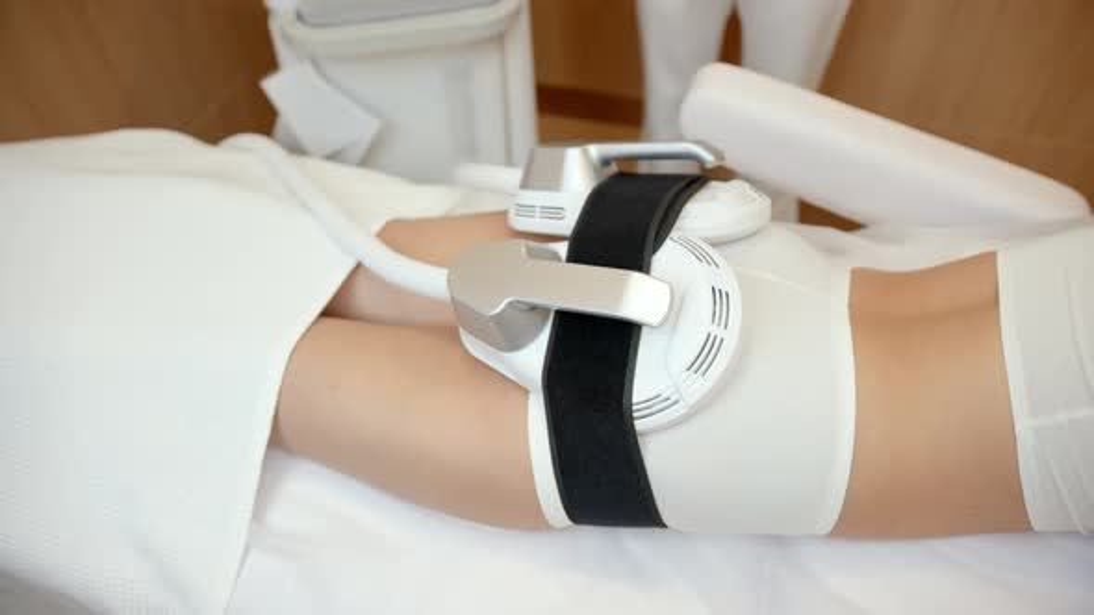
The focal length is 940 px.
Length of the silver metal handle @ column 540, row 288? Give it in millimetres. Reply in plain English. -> It measures roughly 187 mm.
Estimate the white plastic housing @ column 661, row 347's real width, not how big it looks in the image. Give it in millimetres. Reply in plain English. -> Approximately 175 mm.
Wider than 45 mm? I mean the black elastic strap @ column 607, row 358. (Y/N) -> Y
